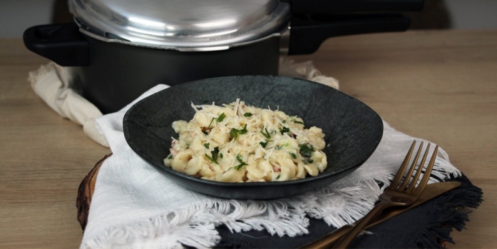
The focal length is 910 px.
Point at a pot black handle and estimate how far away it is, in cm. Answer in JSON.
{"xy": [338, 27], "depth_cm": 100.0}
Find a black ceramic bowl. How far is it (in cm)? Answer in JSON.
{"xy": [258, 92], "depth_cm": 88.2}
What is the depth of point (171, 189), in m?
0.76
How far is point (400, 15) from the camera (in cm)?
103.1
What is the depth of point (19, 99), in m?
1.04
